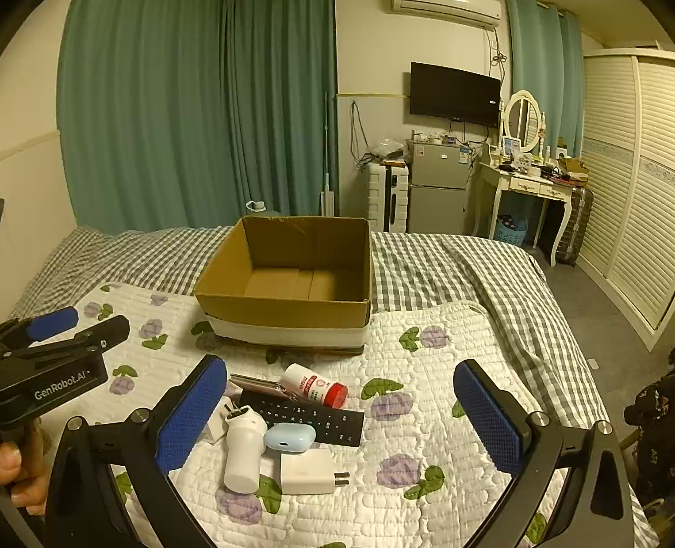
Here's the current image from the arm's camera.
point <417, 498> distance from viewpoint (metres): 0.19
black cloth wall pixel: Not visible
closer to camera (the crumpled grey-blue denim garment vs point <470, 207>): Crumpled grey-blue denim garment not visible
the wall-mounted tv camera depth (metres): 1.57
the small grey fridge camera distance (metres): 1.69
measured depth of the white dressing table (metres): 1.50
